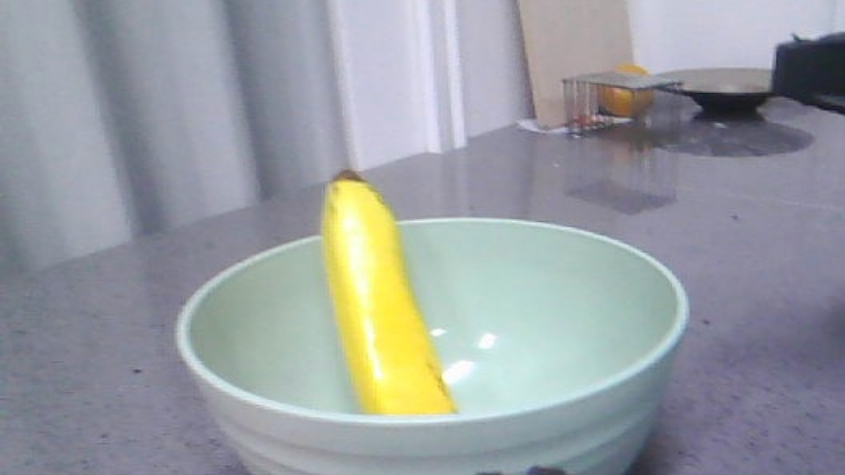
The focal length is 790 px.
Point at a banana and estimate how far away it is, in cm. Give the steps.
Pixel: (392, 360)
Opposite edges: (335, 312), (409, 288)
Apparent size = sqrt((409 - 335)**2 + (312 - 288)**2) = 78 px
Real size ~ 3.6 cm
Distance from the camera = focal length * real size / apparent size = 790 * 3.6 / 78 = 36.5 cm
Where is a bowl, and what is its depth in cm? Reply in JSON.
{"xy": [556, 323], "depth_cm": 39.7}
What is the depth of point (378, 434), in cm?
23.5
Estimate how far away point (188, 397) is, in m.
0.420
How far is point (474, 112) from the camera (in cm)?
102.1
